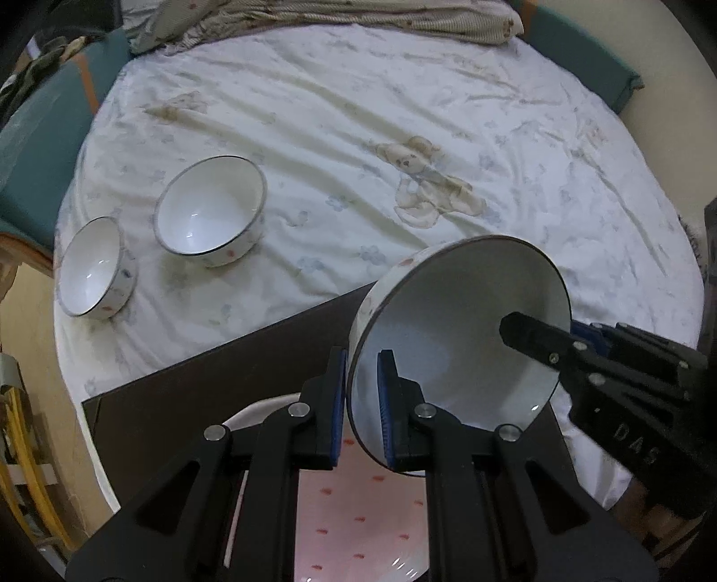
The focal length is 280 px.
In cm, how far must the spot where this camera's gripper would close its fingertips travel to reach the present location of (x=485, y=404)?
8.0

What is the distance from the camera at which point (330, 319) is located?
0.773 ft

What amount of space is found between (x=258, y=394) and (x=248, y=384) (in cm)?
1.2

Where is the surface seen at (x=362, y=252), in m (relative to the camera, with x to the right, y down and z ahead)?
(0.002, -0.033, 0.261)

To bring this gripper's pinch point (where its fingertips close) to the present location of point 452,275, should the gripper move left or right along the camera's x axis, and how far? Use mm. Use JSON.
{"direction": "right", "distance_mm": 45}

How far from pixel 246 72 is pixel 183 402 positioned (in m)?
0.53

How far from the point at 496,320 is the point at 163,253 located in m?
0.31

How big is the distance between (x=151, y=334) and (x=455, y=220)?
1.108ft

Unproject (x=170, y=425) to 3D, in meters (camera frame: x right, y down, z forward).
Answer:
(-0.176, 0.127, 0.186)

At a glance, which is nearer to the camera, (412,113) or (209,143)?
(209,143)

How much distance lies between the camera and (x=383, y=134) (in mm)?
307

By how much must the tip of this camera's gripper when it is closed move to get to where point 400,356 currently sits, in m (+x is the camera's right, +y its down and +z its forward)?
(0.020, 0.000, 0.006)

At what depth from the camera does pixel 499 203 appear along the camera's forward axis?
27.8cm

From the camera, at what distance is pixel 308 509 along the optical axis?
0.16 m

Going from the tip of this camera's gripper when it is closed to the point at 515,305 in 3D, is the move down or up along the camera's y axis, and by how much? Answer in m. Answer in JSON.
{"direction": "up", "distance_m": 0.025}

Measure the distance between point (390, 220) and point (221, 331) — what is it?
19.4cm

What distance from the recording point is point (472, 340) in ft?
0.46

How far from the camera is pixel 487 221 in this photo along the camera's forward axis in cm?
27.0

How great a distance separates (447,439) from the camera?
2.53 inches

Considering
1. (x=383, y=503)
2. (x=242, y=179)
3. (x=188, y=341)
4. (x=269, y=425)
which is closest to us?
(x=269, y=425)

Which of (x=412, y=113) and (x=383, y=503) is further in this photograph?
(x=412, y=113)

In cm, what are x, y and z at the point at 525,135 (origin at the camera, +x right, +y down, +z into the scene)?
(26.2, -24.2, 33.3)

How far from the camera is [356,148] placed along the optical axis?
0.30m

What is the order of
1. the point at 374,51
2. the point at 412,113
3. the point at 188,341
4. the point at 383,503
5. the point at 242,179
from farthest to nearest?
1. the point at 374,51
2. the point at 412,113
3. the point at 242,179
4. the point at 188,341
5. the point at 383,503

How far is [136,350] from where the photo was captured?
20.4 cm

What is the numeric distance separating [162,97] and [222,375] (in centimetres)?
52.4

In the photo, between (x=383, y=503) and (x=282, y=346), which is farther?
(x=282, y=346)
